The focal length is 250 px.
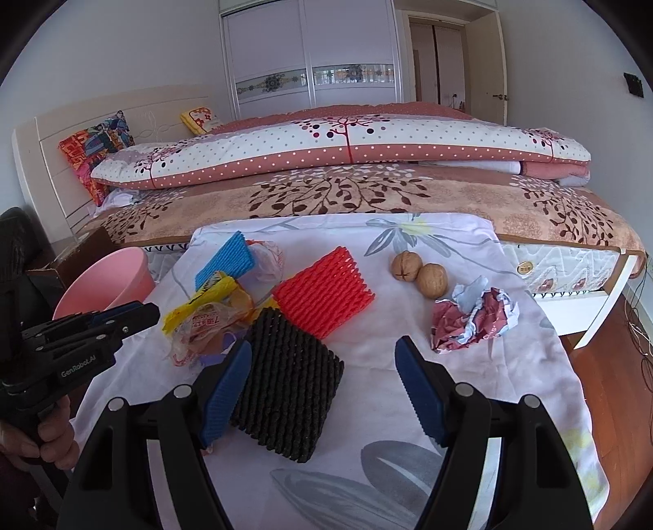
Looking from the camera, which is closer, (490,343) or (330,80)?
(490,343)

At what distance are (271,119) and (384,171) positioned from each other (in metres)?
1.190

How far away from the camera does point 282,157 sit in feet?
1.883

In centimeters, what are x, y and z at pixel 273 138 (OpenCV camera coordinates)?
(-13.0, -35.6, 56.3)

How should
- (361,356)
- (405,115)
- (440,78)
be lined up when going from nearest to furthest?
(361,356), (405,115), (440,78)

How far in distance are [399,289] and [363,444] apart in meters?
0.167

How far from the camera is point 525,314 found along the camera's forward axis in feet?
0.657

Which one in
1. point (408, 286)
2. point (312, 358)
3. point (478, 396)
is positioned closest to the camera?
point (478, 396)

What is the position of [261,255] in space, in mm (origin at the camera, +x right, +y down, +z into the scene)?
(-71, -25, 279)

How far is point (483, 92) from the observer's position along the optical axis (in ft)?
6.082

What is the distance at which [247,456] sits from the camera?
142 millimetres

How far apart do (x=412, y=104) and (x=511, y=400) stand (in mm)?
1709

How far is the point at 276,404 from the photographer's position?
145mm

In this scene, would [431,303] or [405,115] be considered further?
[405,115]

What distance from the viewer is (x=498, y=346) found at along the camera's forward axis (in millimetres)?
186

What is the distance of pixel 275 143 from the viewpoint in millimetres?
564

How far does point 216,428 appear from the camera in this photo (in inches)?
2.72

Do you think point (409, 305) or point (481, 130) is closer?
point (409, 305)

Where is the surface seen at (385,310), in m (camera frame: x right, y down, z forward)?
(0.061, 0.034, 0.245)

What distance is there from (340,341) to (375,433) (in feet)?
0.298

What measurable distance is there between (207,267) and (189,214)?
0.289 metres

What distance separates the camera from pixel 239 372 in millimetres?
98

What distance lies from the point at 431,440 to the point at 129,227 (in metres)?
0.756
